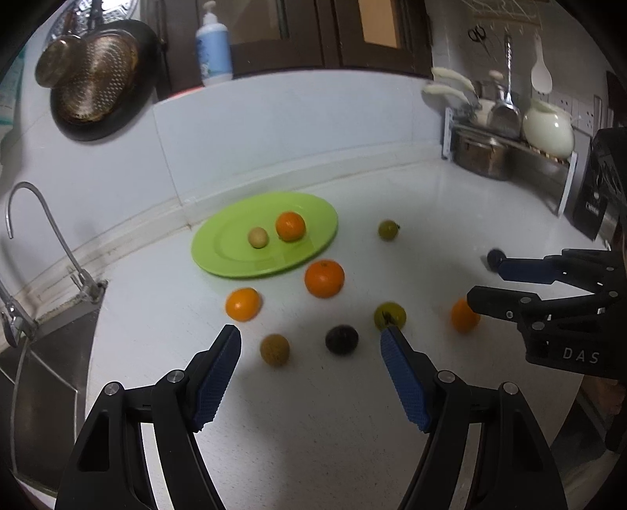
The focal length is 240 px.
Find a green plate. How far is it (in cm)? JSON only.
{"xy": [318, 212], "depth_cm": 36.3}
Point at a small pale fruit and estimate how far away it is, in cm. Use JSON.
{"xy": [258, 237], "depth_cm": 31.2}
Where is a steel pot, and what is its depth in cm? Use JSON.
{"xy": [480, 155], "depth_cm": 46.2}
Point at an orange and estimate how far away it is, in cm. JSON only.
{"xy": [464, 314], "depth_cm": 18.1}
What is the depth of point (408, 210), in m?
0.374
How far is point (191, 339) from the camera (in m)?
0.221
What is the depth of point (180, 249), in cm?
36.0
